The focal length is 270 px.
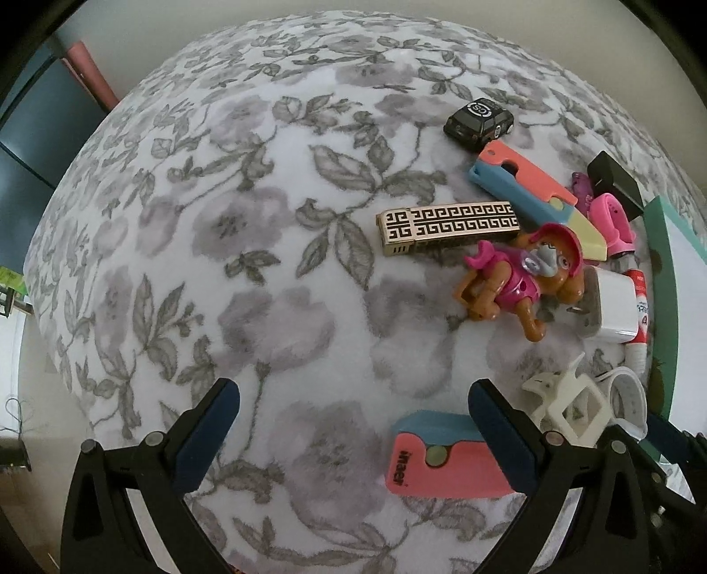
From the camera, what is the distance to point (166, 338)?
0.145 meters

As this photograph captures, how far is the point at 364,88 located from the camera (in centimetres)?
18.3

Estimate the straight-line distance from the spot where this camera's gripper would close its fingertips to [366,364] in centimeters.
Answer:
0.8

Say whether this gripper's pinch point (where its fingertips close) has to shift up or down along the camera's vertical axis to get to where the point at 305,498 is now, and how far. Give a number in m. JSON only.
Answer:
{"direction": "down", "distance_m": 0.069}

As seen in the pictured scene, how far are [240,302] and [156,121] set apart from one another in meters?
0.307

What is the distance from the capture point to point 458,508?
0.108 meters

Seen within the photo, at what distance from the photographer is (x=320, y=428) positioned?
126mm

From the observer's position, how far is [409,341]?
0.438 feet

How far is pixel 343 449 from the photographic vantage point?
12.2 centimetres

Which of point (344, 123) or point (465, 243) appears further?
point (344, 123)

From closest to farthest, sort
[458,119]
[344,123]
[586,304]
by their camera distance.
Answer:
[586,304], [458,119], [344,123]

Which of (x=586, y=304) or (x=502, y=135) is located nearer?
(x=586, y=304)

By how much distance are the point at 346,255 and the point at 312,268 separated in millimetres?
20

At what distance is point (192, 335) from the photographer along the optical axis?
0.144 m

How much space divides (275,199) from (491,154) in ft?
0.462

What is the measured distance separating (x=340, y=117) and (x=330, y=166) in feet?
0.185

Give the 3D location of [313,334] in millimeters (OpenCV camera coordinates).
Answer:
(-20, 16, 138)

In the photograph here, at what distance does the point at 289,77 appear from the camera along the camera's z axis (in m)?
0.201

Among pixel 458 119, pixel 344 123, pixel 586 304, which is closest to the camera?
pixel 586 304

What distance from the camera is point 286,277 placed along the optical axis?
5.77 inches

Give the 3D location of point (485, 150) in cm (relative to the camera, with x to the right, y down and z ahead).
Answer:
(8.4, -9.6, 13.6)

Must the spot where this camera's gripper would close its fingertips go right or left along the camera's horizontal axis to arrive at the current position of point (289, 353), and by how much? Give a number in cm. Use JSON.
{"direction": "left", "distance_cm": 3.3}

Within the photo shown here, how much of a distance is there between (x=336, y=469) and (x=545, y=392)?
4.41 inches

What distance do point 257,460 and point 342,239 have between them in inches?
5.17

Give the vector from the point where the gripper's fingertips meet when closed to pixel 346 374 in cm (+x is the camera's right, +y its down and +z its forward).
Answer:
(-0.3, 0.0, 0.1)

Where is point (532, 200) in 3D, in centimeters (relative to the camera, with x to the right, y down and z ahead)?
(10.6, -6.1, 12.7)
